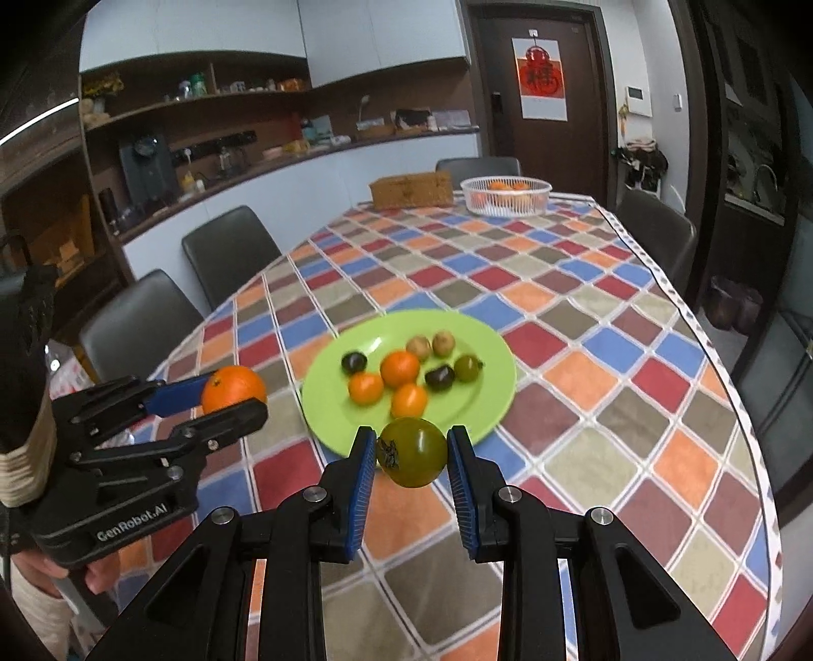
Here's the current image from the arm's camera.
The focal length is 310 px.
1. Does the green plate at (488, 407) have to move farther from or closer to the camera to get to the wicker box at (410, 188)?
Farther.
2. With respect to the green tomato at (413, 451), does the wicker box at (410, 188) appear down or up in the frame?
Up.
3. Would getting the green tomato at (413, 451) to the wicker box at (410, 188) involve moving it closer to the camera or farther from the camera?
Farther.
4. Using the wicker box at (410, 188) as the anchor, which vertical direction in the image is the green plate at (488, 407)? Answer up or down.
Down.
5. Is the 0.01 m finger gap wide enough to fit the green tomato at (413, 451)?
Nope.
